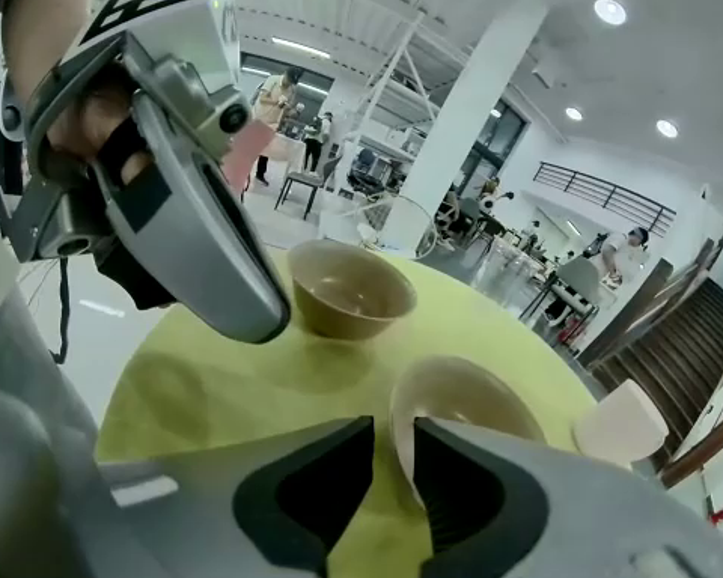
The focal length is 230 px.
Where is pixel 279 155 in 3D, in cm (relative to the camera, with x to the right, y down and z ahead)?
(-105.9, -167.2, 264.5)

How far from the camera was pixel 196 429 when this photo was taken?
104 millimetres

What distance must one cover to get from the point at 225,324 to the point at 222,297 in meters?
0.011

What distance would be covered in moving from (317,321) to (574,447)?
0.320 m

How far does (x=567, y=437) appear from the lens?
171mm

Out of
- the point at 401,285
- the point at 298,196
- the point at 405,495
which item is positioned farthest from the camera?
the point at 298,196

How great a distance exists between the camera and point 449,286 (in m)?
0.398

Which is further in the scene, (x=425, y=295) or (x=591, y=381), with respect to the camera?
(x=591, y=381)

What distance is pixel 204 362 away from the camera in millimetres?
141

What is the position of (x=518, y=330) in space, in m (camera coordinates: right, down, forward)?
(0.292, 0.075, 0.359)

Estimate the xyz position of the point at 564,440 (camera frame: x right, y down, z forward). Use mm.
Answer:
(229, 174, 167)

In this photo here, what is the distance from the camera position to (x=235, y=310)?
8.2 centimetres

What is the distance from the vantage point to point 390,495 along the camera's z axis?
10.4 centimetres

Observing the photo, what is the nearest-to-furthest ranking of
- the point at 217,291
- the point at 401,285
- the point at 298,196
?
the point at 217,291
the point at 401,285
the point at 298,196

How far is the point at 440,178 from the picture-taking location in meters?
1.450

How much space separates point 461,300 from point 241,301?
36.6 cm

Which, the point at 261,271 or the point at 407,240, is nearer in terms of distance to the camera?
the point at 261,271

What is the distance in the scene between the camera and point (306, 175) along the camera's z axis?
7.976 ft

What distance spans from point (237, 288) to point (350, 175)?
1.839m

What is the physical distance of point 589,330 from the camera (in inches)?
60.88

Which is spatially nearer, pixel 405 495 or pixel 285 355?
pixel 405 495

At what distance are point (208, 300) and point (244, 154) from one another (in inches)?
73.89
